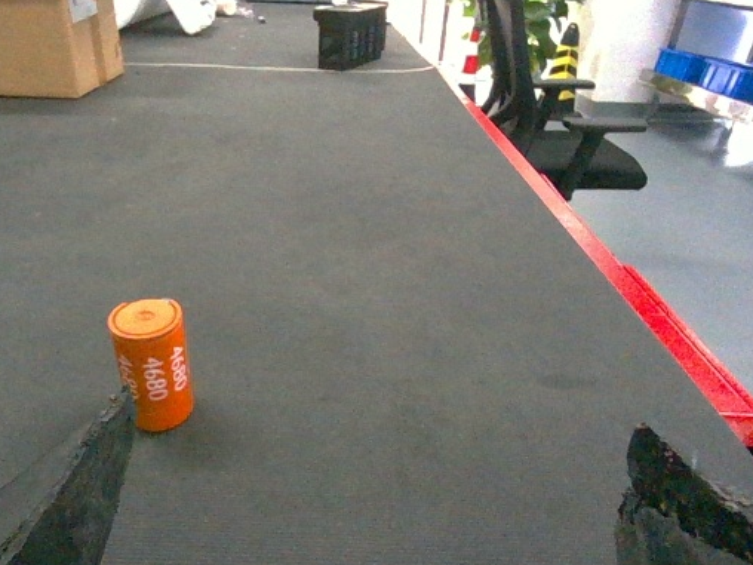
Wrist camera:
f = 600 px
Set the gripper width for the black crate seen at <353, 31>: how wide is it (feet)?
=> 0.5 feet
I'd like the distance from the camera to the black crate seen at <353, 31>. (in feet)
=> 4.6 feet
